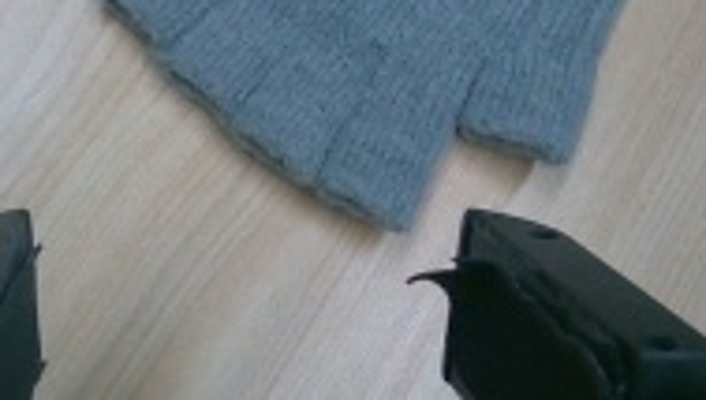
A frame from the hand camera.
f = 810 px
**The spot at pixel (431, 106): less than 48 centimetres from camera? Reply YES or NO.**
YES

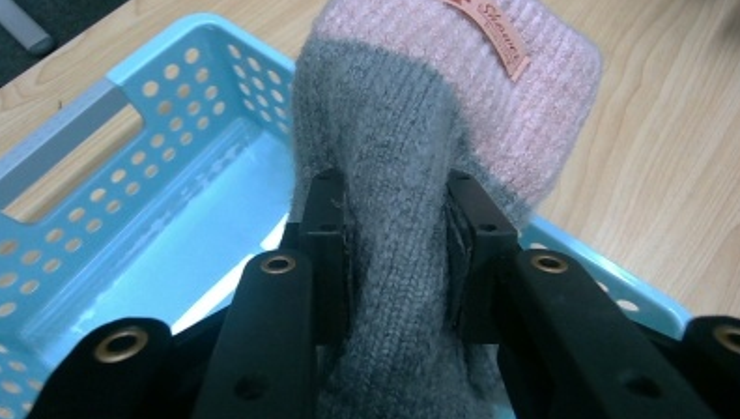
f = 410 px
**The spot at pixel (540, 337): less than 10 centimetres from camera? Reply YES or NO.**
YES

